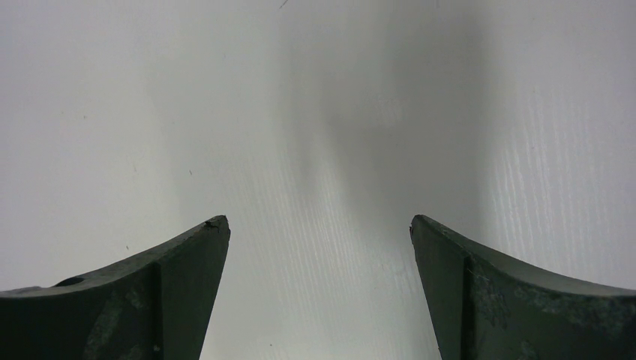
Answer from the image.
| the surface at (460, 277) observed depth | 0.10 m |
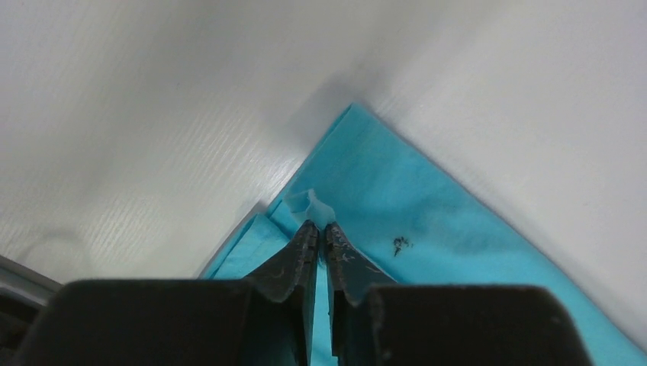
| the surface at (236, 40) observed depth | 0.17 m |
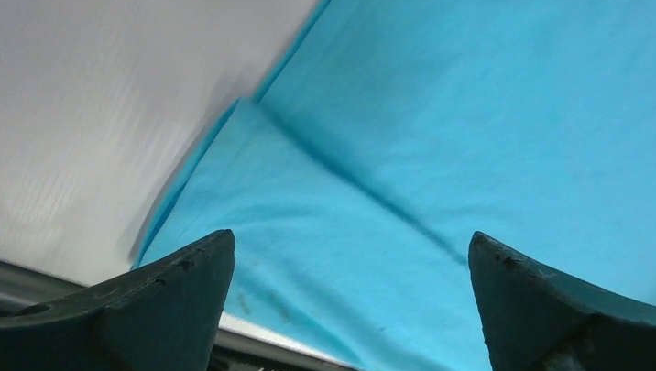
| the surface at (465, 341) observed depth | 0.30 m |
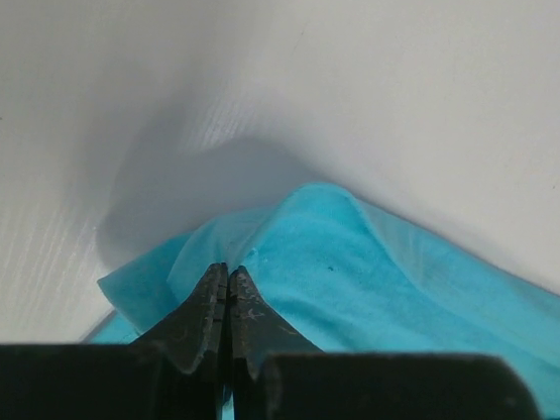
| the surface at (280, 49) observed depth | 0.20 m |
